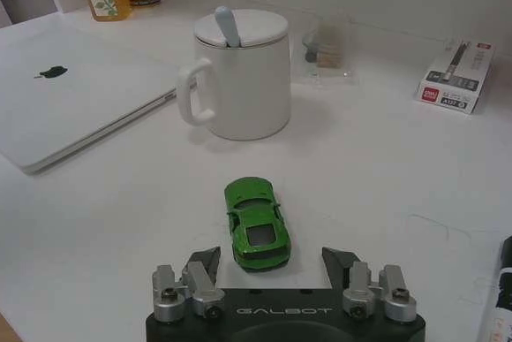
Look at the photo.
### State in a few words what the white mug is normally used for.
Holding drinks

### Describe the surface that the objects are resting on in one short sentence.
The objects are resting on a smooth white tabletop.

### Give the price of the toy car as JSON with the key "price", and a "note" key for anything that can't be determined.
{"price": null, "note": "The price can't be told from the photo."}

